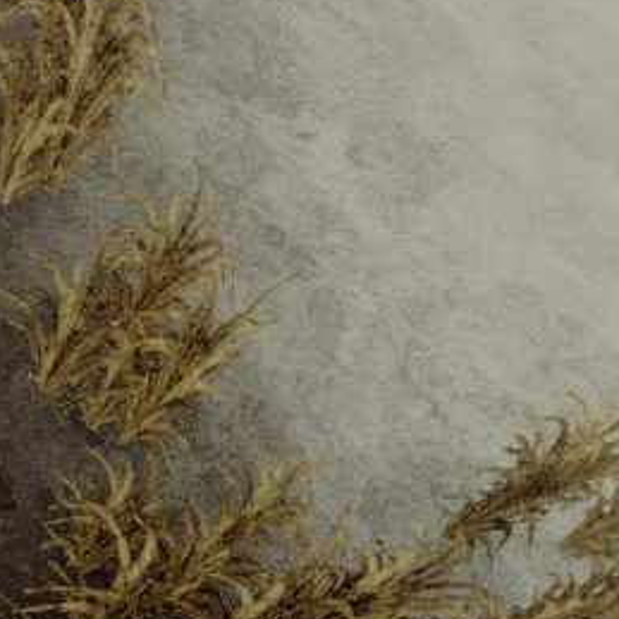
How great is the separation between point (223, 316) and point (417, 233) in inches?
116

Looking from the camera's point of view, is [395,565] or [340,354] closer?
[395,565]

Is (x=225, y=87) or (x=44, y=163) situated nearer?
(x=44, y=163)

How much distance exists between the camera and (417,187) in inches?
356

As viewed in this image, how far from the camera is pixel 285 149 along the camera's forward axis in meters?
8.10

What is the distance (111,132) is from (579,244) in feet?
20.7

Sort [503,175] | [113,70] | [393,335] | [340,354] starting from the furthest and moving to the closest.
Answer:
1. [503,175]
2. [393,335]
3. [340,354]
4. [113,70]

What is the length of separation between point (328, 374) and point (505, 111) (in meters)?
5.92

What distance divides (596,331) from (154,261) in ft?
21.2

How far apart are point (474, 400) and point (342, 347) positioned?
1572mm

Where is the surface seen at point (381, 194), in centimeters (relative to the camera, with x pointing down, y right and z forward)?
(-114, 76, 859)

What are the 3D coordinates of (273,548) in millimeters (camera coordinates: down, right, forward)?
(1801, -270, 5496)

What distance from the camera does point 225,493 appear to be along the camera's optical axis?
505 cm

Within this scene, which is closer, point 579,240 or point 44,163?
point 44,163

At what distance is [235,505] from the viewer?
18.1 feet

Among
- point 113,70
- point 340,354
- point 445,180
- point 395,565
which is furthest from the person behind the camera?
point 445,180

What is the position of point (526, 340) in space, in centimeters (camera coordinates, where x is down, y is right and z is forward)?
(40, 242, 867)

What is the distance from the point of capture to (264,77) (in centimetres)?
851

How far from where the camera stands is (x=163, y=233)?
472cm

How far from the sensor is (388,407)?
6.94 metres

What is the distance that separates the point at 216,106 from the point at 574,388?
16.0ft

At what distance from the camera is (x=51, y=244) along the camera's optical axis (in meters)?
5.95

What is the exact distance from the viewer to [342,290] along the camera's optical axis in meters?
7.46
